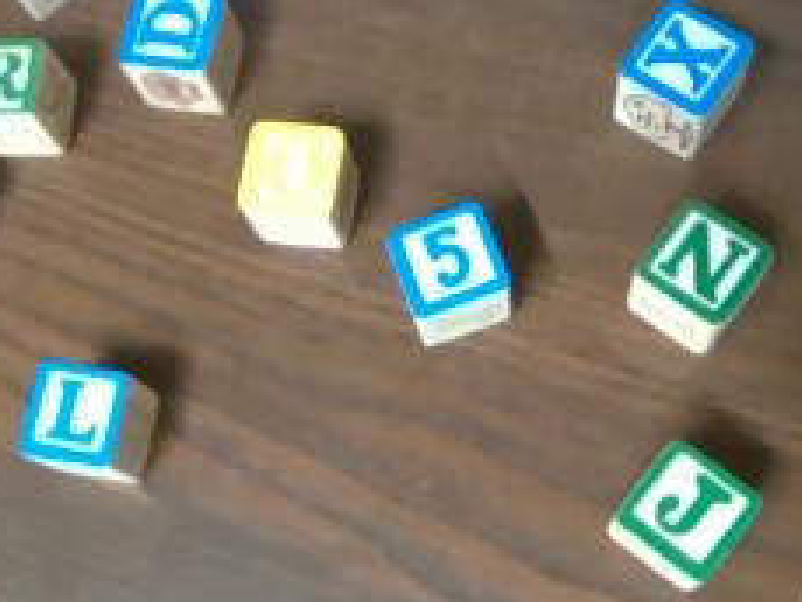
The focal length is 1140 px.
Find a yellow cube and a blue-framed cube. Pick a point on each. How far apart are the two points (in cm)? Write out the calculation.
Yellow cube: at (295, 176), depth: about 35.4 cm
Blue-framed cube: at (688, 64), depth: about 34.1 cm
Gap in the image plane: about 12.3 cm
Depth gap = 35.4 - 34.1 = 1.3 cm
Distance = sqrt(gap in the image plane^2 + depth gap^2) = sqrt(12.3^2 + 1.3^2) = 12.4 cm
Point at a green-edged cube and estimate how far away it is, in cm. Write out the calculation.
Pixel: (702, 271)
Edges: (661, 331), (735, 220)
Size in the image = sqrt((735 - 661)^2 + (331 - 220)^2) = 133 px
Actual size: about 3.8 cm
Depth = focal length * actual size / size in the image = 1140 * 3.8 / 133 = 32.6 cm
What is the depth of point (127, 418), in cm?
35.1
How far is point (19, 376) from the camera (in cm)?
38.6
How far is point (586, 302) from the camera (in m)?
0.36
